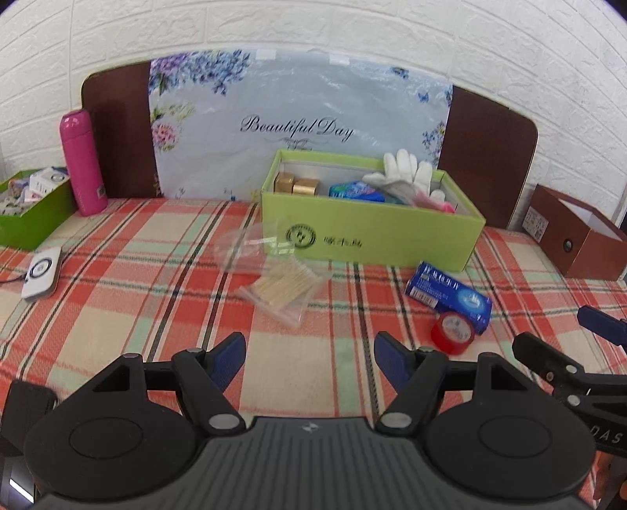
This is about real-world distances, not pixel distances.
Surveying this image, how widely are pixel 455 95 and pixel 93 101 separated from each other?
0.63 meters

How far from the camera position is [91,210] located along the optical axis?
1.378ft

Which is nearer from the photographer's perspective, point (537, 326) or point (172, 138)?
point (537, 326)

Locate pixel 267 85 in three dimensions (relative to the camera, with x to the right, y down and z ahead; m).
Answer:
(-0.063, -0.265, 0.369)

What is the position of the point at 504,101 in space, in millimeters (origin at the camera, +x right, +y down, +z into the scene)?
(355, -299, 378)

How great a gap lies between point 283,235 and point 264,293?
0.07 metres

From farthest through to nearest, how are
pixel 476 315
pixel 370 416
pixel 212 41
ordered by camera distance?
pixel 212 41 → pixel 476 315 → pixel 370 416

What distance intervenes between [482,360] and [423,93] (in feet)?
1.41

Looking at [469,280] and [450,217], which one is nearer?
[450,217]

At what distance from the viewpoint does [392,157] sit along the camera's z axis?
408mm

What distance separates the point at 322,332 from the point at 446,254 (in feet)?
0.65

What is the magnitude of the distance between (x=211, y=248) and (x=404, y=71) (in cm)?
38.5

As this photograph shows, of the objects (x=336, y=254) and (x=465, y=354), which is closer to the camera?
(x=465, y=354)

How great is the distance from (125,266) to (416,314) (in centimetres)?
36.1

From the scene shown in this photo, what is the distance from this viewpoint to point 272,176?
1.198 feet

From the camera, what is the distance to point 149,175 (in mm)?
453

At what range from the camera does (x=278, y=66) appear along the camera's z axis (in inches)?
13.85

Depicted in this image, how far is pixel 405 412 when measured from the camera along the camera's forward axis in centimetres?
6.3

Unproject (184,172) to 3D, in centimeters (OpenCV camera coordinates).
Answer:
(-21.5, -16.0, 45.2)

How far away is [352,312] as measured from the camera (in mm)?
305

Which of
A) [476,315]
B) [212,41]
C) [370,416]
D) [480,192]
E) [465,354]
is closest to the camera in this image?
[370,416]

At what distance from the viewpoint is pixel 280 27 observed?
33.0 cm

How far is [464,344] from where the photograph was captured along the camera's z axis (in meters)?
0.26
